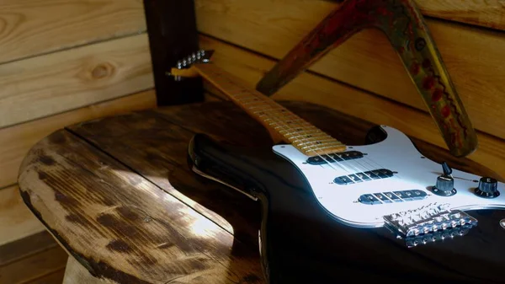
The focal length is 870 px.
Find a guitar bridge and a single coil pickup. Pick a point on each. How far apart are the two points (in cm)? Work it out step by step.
Guitar bridge: at (429, 223), depth: about 80.4 cm
Single coil pickup: at (392, 196), depth: about 85.7 cm
Gap across the image: about 3.4 cm
Depth gap = 85.7 - 80.4 = 5.3 cm
Distance = sqrt(gap across the image^2 + depth gap^2) = sqrt(3.4^2 + 5.3^2) = 6.3 cm
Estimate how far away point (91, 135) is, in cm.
114.9
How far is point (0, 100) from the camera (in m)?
1.225
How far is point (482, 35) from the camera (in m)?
0.975
